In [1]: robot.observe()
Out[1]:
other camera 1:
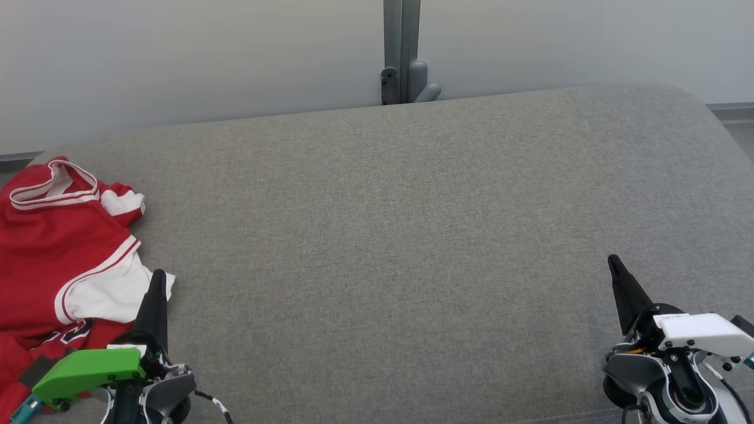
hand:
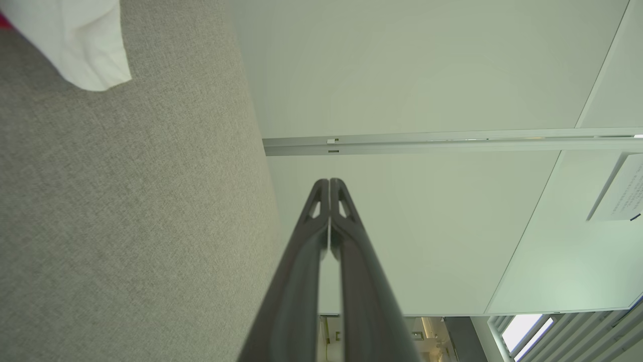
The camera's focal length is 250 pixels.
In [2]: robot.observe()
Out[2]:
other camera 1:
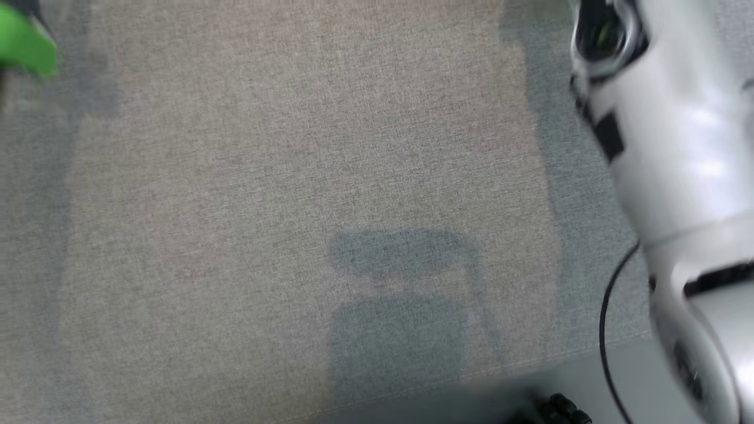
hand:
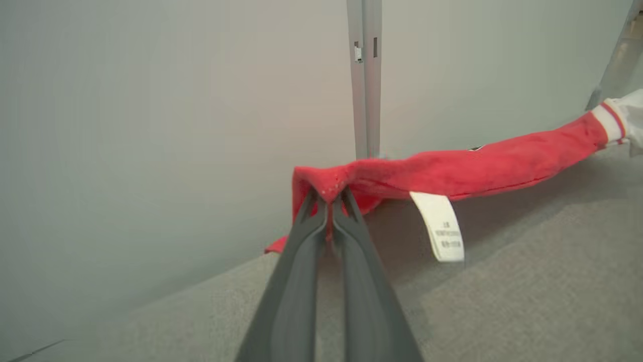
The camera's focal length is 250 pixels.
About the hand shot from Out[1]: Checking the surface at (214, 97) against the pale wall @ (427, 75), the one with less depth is the surface at (214, 97).
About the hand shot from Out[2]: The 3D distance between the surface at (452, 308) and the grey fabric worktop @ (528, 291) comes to 5 centimetres.
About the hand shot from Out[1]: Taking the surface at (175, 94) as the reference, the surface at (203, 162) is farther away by 4 centimetres.
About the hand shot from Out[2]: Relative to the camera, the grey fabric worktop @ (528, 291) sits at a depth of 15 centimetres.
